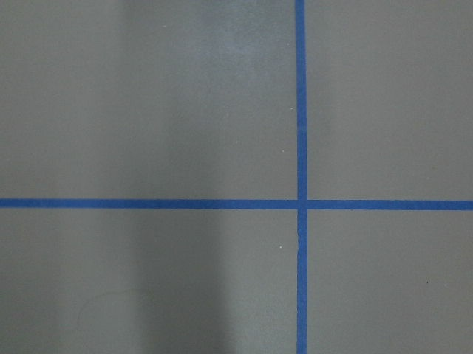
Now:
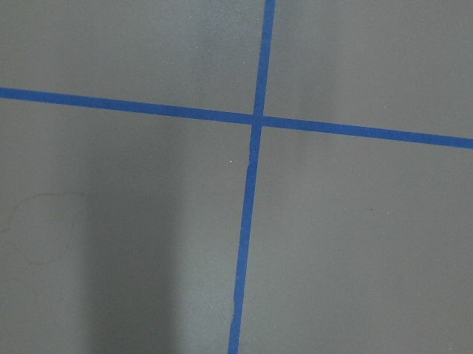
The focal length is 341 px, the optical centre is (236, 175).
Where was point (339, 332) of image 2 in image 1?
out of view
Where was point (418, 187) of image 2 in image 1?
out of view
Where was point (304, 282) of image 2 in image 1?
out of view
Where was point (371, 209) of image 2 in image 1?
[429, 282]
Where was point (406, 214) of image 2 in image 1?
[466, 287]
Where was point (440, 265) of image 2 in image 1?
out of view
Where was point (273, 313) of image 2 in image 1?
out of view
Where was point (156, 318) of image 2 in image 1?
out of view
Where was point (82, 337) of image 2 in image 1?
out of view
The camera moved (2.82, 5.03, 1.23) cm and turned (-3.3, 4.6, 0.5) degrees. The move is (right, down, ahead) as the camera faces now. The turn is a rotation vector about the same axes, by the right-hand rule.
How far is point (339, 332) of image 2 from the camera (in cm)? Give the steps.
In image 1: out of view, so can't triangulate
Depth by eye ≈ 35.2 cm
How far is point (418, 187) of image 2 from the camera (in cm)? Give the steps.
In image 1: out of view, so can't triangulate
Depth by eye ≈ 35.2 cm
